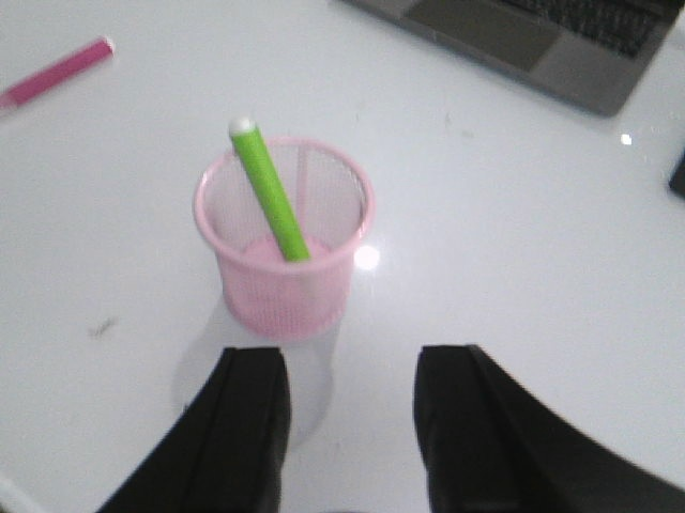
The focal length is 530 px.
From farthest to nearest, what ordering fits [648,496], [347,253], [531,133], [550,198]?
[531,133] → [550,198] → [347,253] → [648,496]

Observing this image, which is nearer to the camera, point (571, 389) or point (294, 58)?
point (571, 389)

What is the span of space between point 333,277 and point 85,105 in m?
0.283

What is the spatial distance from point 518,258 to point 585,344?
71mm

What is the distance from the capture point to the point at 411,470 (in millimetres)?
291

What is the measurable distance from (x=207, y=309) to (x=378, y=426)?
127 millimetres

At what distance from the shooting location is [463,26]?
0.503 m

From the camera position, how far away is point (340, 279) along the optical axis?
0.280 m

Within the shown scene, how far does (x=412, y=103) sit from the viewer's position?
1.482 ft

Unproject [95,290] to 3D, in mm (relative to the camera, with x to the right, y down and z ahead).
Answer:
(-154, 29, 336)

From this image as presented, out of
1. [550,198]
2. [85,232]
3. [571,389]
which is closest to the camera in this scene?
[571,389]

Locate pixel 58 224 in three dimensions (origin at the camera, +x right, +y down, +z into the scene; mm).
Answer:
(-190, -13, 361)

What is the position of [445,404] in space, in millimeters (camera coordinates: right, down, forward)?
(19, 29, 95)

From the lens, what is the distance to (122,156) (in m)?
0.397

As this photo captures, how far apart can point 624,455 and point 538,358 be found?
0.069 m

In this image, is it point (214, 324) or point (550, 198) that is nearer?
point (214, 324)

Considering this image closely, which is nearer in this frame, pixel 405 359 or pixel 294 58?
pixel 405 359

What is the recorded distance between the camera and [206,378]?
0.310 m

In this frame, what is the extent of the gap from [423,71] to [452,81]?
2.8 cm

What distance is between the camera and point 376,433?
301mm

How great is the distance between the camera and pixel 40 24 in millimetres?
474

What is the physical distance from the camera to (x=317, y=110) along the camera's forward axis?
439 millimetres

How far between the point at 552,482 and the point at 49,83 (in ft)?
1.520
